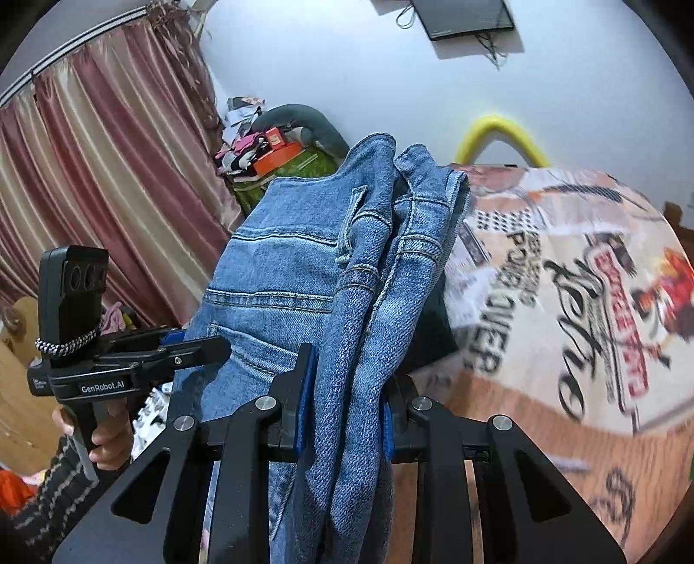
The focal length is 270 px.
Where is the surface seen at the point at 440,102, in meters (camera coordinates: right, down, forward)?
(0.480, -0.884, 0.994)

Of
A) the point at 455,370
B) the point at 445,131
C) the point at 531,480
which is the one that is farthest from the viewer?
the point at 445,131

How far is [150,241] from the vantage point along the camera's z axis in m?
1.254

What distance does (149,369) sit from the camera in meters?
0.131

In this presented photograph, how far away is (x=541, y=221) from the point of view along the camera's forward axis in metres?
0.382

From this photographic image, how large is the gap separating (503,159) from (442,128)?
0.343 meters

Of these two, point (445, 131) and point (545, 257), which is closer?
point (545, 257)

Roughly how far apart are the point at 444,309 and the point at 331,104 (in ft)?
4.760

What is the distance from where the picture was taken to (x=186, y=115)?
4.318 ft

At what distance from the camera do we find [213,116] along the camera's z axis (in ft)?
4.847

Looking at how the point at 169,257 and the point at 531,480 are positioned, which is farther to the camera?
the point at 169,257

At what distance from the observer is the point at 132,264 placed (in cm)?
120.7

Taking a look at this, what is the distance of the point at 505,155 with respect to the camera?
1.007 metres

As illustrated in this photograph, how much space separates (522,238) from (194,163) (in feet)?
5.914

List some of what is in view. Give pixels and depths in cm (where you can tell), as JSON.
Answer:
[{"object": "jeans", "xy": [303, 269]}, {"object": "green bag", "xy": [303, 168], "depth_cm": 140.3}, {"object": "pink curtain", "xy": [108, 173]}, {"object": "newspaper-print cover", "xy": [564, 281], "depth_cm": 29.7}]

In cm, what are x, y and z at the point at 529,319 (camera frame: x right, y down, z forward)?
(23.2, 3.8, 26.7)

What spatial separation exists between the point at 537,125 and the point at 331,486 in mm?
1399

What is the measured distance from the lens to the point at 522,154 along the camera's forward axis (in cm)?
94.8
